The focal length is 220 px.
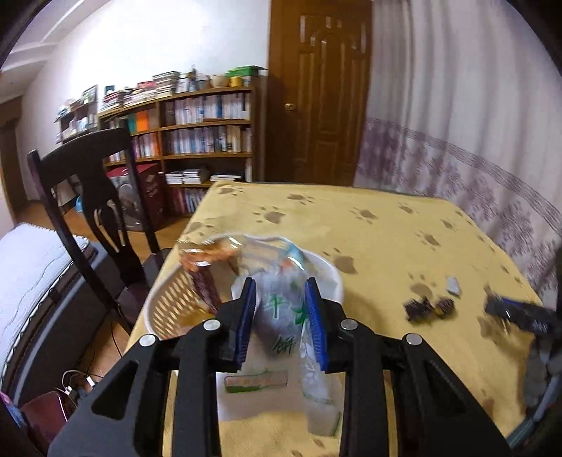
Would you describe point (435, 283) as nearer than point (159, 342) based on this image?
No

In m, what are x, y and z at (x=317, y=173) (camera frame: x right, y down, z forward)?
(0.333, -0.497, 1.820)

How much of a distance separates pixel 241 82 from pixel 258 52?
387 millimetres

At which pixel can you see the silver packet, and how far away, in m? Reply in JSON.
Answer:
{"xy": [453, 285], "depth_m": 0.271}

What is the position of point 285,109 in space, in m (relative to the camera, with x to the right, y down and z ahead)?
(0.054, -0.970, 1.556)

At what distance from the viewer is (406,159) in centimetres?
104.5

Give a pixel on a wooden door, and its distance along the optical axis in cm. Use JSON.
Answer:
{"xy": [319, 91], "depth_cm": 145.3}

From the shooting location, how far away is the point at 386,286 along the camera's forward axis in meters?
0.30

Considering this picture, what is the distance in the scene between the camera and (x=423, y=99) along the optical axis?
81.1cm

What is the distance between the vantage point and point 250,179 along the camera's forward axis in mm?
1693

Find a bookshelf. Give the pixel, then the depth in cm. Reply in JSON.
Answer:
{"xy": [197, 140], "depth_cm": 157.3}

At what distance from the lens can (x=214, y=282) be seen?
0.20 meters

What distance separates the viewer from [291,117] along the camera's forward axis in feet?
5.22

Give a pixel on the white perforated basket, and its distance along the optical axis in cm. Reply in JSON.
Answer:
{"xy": [168, 299], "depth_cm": 19.4}

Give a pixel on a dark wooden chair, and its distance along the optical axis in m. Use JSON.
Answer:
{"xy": [94, 196], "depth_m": 0.472}

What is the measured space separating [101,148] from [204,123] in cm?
113.4

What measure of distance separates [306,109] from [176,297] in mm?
1730

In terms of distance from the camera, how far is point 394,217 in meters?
0.48

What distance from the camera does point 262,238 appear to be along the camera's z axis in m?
0.26

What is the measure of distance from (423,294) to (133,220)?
2.01 metres

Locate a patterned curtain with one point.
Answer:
(474, 140)

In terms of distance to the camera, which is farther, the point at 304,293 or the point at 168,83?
the point at 168,83

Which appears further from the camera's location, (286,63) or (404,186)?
(286,63)
